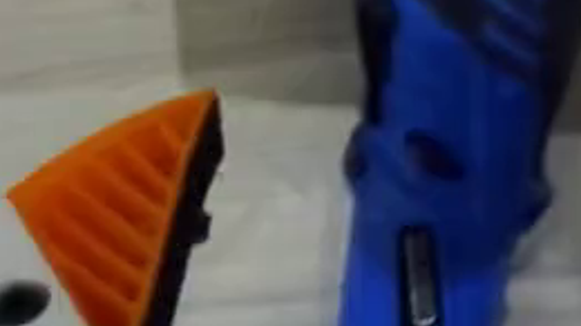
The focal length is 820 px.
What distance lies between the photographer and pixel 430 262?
0.220 metres

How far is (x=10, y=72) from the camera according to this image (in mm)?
263

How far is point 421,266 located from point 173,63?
0.314ft

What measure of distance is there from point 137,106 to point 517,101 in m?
0.121

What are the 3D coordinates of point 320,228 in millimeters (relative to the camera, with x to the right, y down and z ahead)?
(10, 22, 273)

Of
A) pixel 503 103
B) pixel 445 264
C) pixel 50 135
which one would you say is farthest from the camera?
pixel 50 135

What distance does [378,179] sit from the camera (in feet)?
0.708

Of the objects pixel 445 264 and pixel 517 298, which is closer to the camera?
pixel 445 264

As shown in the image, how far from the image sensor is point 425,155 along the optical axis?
207 millimetres

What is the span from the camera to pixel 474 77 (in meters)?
0.194

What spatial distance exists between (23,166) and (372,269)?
12.4cm

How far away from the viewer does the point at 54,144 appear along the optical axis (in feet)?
0.901

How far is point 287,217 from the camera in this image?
0.273 meters

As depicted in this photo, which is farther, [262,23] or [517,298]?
[517,298]

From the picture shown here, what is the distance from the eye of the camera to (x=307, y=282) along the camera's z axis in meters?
0.286

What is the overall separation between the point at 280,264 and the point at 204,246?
2.6 cm

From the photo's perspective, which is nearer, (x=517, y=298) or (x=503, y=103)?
(x=503, y=103)

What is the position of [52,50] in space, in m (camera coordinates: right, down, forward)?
(-0.071, -0.034, 0.256)

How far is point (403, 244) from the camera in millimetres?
220

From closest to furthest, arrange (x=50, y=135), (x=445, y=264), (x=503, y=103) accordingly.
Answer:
(x=503, y=103)
(x=445, y=264)
(x=50, y=135)

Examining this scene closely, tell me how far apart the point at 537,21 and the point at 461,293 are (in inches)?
3.18

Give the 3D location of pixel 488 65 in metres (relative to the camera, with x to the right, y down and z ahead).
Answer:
(0.048, -0.023, 0.193)

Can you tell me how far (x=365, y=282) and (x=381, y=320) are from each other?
0.040ft
